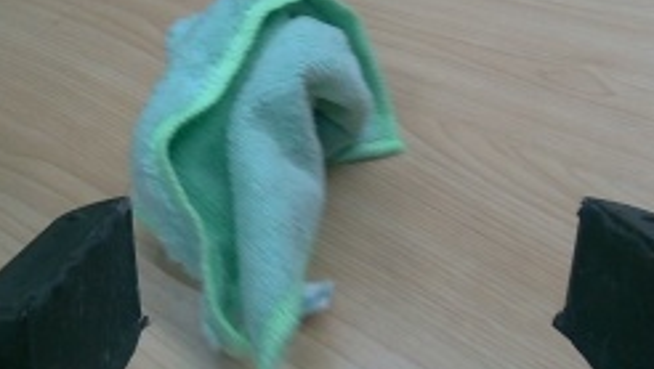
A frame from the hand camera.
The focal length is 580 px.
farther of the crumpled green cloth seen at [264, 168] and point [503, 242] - point [503, 242]
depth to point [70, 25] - 0.341 m
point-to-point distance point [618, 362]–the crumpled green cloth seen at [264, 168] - 0.100 m
